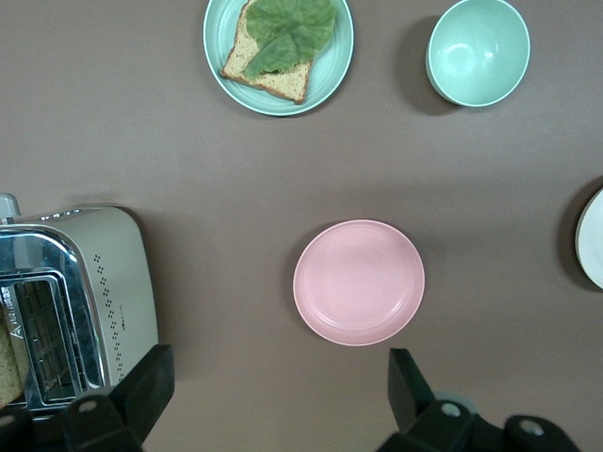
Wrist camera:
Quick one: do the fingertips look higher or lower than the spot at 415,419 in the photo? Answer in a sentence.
In the photo, the fingertips appear higher than the spot at 415,419.
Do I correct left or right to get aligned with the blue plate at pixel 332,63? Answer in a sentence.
Horizontally, the blue plate at pixel 332,63 is offset from the gripper to the right.
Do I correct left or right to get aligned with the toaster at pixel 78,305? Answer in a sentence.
Horizontally, the toaster at pixel 78,305 is offset from the gripper to the left.
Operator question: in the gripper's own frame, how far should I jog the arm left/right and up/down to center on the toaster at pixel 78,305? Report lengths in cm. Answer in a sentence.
In the end effector's frame, pointing the fingers straight at the toaster at pixel 78,305 calls for a shift of 22.4 cm left and 3.4 cm down.
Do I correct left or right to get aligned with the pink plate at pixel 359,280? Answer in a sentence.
Horizontally, the pink plate at pixel 359,280 is offset from the gripper to the right.
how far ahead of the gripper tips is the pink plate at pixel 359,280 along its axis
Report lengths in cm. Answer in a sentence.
In the pointing direction, the distance still to close between the jaws and the pink plate at pixel 359,280 is 39.7 cm.
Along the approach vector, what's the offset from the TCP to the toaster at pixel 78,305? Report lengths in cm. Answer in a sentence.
In the pointing direction, the distance still to close between the jaws and the toaster at pixel 78,305 is 20.8 cm.
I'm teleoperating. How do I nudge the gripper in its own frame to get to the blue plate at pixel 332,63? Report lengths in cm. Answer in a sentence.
The fingertips will meet the blue plate at pixel 332,63 after a gripper-frame move of 4.8 cm right, 26.1 cm up and 36.0 cm forward.
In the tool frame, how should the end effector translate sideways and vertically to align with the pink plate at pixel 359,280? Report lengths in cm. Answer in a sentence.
To center the pink plate at pixel 359,280 on the tool axis, the gripper moves 9.4 cm right and 5.0 cm down.
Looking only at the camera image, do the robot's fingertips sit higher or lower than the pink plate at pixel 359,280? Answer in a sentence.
The robot's fingertips are lower in the camera image.
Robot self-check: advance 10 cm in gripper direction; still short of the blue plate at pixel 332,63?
Yes.
